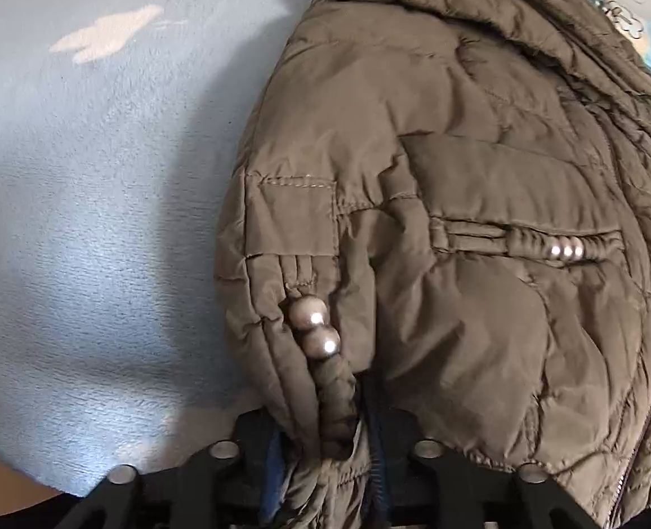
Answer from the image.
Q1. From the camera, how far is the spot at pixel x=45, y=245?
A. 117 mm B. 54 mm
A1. A

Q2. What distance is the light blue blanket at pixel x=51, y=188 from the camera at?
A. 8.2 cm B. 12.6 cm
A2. B

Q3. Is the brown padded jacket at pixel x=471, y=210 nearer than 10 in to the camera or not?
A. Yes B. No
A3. A

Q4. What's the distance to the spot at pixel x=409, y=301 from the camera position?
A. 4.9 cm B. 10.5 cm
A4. B

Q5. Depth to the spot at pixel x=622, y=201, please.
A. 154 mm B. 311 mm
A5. A

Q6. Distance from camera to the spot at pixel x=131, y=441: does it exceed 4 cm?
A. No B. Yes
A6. B

